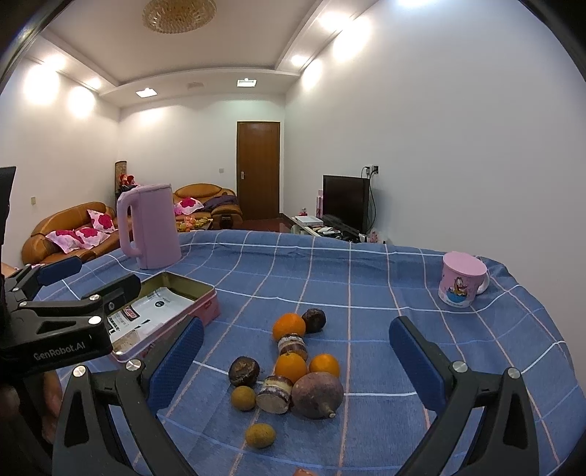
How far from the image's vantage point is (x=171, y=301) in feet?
1.219

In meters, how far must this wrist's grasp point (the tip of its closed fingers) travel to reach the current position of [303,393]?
0.105

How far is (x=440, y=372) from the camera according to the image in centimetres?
6.0

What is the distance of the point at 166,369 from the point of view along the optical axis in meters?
0.067

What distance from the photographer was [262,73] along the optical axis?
2.897 meters

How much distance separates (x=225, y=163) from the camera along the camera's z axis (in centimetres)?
406.6

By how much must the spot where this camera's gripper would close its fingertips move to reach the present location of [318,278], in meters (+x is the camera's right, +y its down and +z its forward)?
(0.048, 0.021, 0.357)

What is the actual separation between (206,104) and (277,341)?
15.783ft

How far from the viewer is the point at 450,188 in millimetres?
1001

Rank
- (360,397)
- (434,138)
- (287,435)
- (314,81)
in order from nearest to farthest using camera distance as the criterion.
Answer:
(287,435), (360,397), (434,138), (314,81)

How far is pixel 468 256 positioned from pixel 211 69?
4.041 m

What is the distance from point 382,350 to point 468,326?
0.188 m

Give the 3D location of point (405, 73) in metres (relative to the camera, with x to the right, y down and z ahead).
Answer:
(0.772, -1.256, 1.064)

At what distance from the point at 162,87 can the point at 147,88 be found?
30.3cm

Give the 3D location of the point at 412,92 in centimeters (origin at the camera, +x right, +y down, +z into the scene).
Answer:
(78.7, -107.1, 107.0)

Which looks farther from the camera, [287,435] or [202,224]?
[202,224]

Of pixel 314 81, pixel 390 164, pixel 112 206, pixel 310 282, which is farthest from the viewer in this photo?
pixel 112 206

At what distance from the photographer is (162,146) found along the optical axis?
11.526 feet

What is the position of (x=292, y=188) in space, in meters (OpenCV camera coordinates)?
(-0.055, -1.164, 4.004)

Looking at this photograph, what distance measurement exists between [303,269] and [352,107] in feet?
6.622

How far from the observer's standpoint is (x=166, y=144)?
11.599ft

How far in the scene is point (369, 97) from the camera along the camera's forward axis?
153.2 cm

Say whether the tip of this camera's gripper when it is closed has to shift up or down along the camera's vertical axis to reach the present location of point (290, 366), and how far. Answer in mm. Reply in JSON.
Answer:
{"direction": "down", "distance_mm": 86}

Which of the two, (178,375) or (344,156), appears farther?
(344,156)

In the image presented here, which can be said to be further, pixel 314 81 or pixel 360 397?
pixel 314 81

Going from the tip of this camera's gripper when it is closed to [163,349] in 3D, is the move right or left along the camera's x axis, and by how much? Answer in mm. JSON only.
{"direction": "left", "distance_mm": 54}

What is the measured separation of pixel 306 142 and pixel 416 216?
7.717 feet
